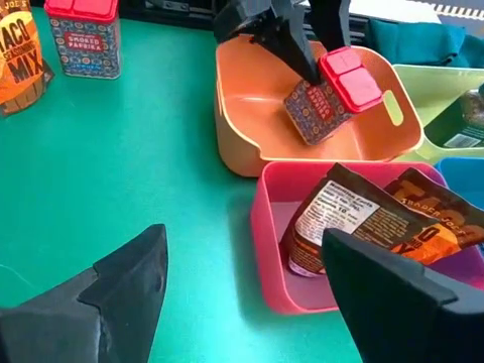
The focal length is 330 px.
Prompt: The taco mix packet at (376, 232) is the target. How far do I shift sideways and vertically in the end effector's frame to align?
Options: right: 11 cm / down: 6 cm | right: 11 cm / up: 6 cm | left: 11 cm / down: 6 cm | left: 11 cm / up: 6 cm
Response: right: 11 cm / down: 6 cm

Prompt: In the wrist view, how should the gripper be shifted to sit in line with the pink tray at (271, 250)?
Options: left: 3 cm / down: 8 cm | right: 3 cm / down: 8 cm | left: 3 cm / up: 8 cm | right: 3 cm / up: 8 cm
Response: right: 3 cm / down: 8 cm

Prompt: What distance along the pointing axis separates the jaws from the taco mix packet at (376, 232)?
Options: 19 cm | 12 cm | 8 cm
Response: 12 cm

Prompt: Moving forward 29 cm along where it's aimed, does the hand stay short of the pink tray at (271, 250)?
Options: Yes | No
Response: No

